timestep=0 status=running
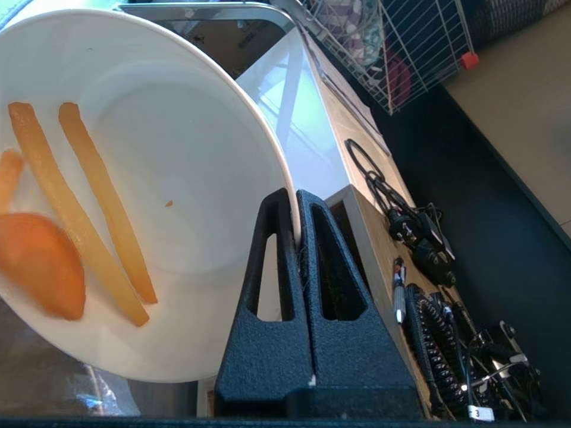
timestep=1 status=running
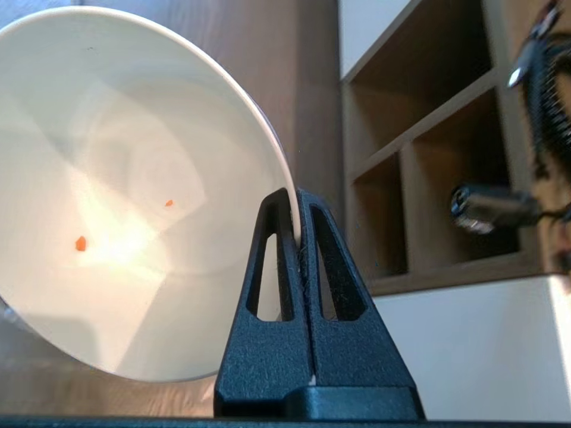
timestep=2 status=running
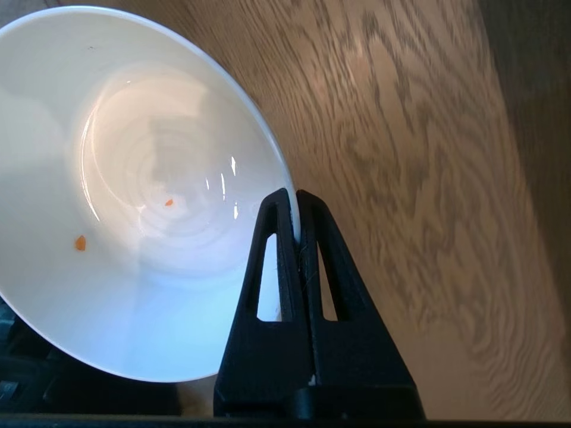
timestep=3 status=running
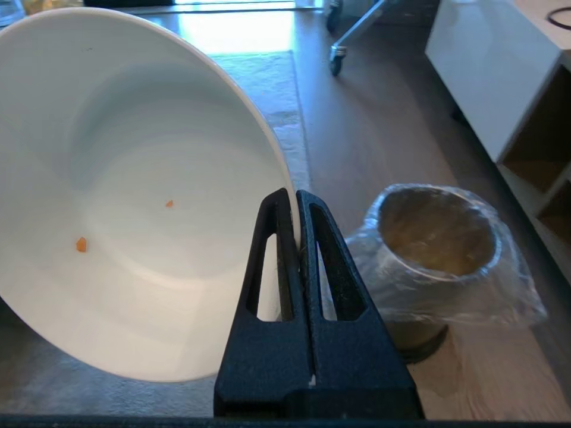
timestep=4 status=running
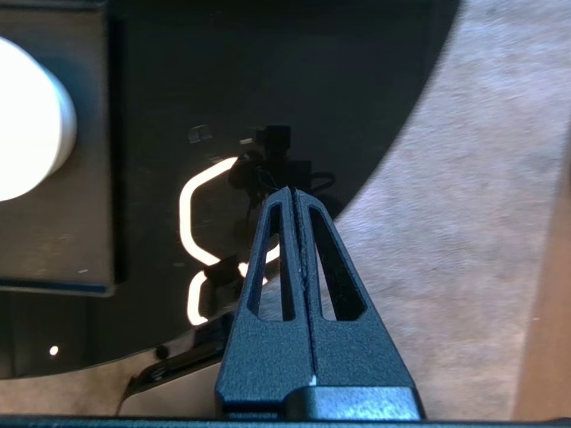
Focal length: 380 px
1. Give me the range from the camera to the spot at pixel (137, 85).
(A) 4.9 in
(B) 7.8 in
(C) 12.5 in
(C) 12.5 in
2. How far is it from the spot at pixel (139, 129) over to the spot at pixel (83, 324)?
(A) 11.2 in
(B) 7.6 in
(B) 7.6 in
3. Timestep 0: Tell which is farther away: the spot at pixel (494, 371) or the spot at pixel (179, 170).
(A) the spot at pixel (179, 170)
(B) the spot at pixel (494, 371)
(B) the spot at pixel (494, 371)
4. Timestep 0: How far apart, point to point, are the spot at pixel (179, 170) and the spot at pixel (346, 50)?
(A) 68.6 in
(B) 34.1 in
(B) 34.1 in
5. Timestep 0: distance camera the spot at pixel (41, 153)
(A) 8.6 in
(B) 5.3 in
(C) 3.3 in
(B) 5.3 in
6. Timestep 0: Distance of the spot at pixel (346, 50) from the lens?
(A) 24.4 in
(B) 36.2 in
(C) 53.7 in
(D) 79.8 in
(B) 36.2 in
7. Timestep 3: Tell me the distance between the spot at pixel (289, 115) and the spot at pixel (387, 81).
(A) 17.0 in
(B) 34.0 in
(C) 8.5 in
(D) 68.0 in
(A) 17.0 in
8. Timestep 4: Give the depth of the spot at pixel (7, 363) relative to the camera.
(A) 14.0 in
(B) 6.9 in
(A) 14.0 in
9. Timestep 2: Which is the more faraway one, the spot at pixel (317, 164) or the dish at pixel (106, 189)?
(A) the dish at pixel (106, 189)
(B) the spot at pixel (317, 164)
(B) the spot at pixel (317, 164)
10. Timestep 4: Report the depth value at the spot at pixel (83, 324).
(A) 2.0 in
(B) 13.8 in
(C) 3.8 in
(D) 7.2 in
(B) 13.8 in
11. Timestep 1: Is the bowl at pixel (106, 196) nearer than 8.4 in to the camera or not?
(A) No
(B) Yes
(B) Yes
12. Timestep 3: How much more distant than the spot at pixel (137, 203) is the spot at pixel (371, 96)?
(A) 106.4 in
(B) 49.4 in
(B) 49.4 in
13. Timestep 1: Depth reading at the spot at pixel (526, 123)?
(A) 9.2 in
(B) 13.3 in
(B) 13.3 in
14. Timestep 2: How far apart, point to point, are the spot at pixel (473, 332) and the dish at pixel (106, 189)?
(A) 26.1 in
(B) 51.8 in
(A) 26.1 in
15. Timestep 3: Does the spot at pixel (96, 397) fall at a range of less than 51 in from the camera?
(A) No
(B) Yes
(B) Yes
